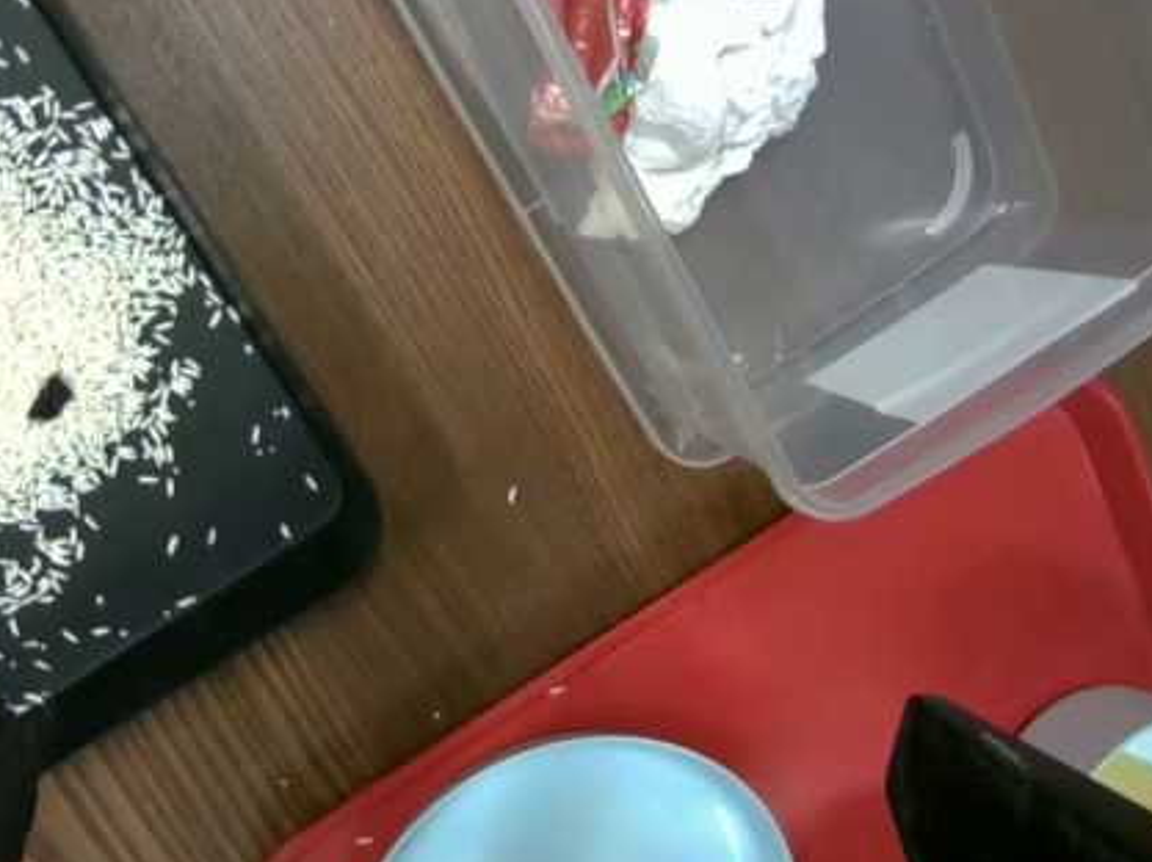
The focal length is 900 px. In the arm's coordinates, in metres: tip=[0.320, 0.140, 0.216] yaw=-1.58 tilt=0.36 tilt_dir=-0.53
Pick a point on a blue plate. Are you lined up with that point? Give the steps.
Blue plate: pixel (606, 827)
Spot straight below the gripper: (337, 430)
Error right in the picture ≈ 0.107 m
Error up in the picture ≈ -0.165 m
Picture right, in the arm's axes = (cos(yaw), sin(yaw)) = (cos(-1.58), sin(-1.58)) = (-0.009, -1.000)
Picture up, in the arm's axes = (-sin(yaw), cos(yaw)) = (1.000, -0.009)
Move = error right * picture right + error up * picture up = 0.107 * (-0.009, -1.000) + (-0.165) * (1.000, -0.009) = (-0.166, -0.106) m
Target = tip + move = (0.320, 0.140) + (-0.166, -0.106) = (0.154, 0.034) m
Distance to move = sqrt((-0.166)^2 + (-0.106)^2) = 0.197 m
Lined up (within 0.02 m)? 0.197 >= 0.02, so no
